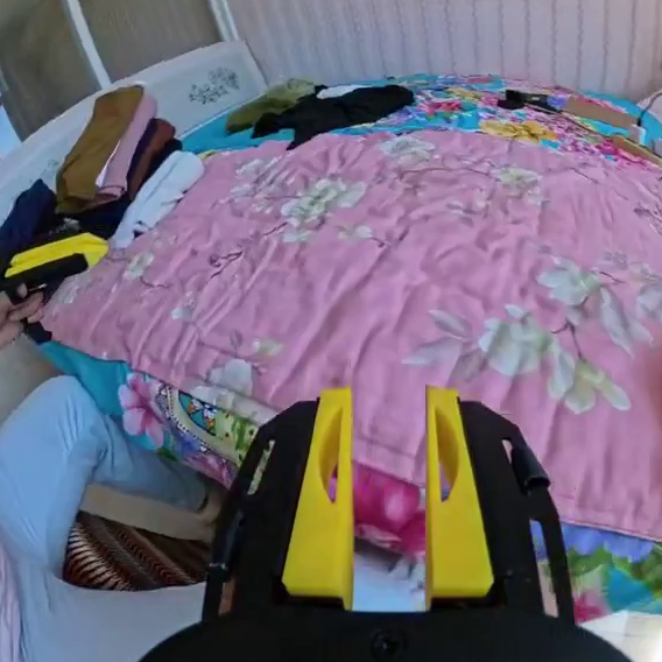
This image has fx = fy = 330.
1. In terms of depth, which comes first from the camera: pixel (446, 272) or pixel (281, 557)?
Pixel (281, 557).
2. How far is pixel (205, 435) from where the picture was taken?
About 390 mm.
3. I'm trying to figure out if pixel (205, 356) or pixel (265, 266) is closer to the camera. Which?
Pixel (205, 356).
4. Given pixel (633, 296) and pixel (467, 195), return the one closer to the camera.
Pixel (633, 296).
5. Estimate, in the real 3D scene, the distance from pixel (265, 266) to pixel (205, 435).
About 260 mm.
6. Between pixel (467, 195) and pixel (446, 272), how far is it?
About 218 mm.
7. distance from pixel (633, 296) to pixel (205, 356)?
About 556 mm.
